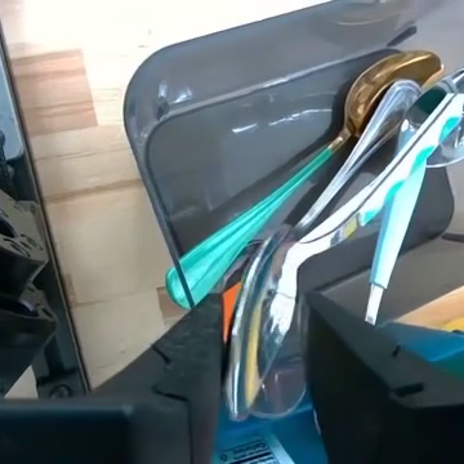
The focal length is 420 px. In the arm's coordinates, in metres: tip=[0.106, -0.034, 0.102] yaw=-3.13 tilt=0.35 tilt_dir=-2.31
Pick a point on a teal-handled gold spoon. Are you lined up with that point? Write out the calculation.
Teal-handled gold spoon: pixel (254, 222)
Spot straight below the gripper: (209, 265)
Error right in the picture ~ 0.023 m
Error up in the picture ~ 0.018 m
Picture right, in the arm's axes = (cos(yaw), sin(yaw)) = (cos(-3.13), sin(-3.13)) = (-1.000, -0.012)
Picture up, in the arm's axes = (-sin(yaw), cos(yaw)) = (0.012, -1.000)
Move = error right * picture right + error up * picture up = 0.023 * (-1.000, -0.012) + 0.018 * (0.012, -1.000) = (-0.023, -0.018) m
Target = tip + move = (0.106, -0.034) + (-0.023, -0.018) = (0.083, -0.052) m
Length of the move = sqrt((-0.023)**2 + (-0.018)**2) = 0.029 m
Lined up (within 0.02 m)? 0.029 >= 0.02, so no
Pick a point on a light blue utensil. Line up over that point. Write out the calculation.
Light blue utensil: pixel (395, 221)
Spot straight below the gripper: (209, 265)
Error right in the picture ~ 0.080 m
Error up in the picture ~ 0.018 m
Picture right, in the arm's axes = (cos(yaw), sin(yaw)) = (cos(-3.13), sin(-3.13)) = (-1.000, -0.012)
Picture up, in the arm's axes = (-sin(yaw), cos(yaw)) = (0.012, -1.000)
Move = error right * picture right + error up * picture up = 0.080 * (-1.000, -0.012) + 0.018 * (0.012, -1.000) = (-0.080, -0.019) m
Target = tip + move = (0.106, -0.034) + (-0.080, -0.019) = (0.026, -0.053) m
Length of the move = sqrt((-0.080)**2 + (-0.019)**2) = 0.082 m
Lined up to begin with (within 0.02 m)? 0.082 >= 0.02, so no
